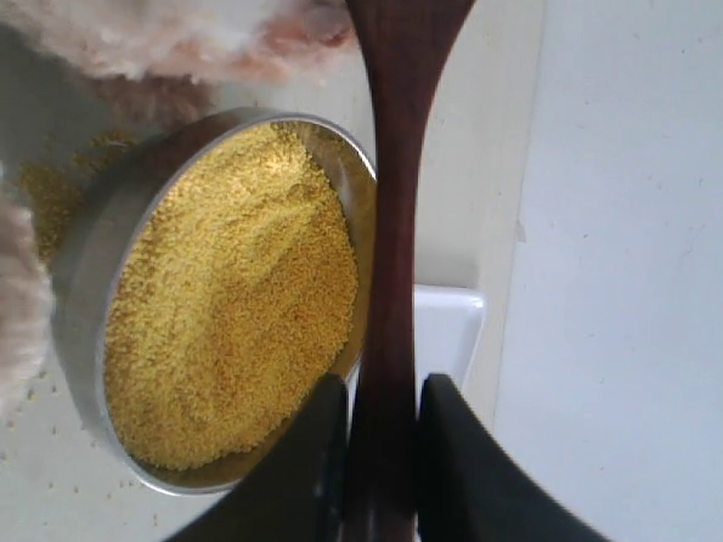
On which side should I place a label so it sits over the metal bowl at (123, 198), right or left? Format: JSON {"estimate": "left"}
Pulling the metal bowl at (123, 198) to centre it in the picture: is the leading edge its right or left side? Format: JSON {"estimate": "right"}
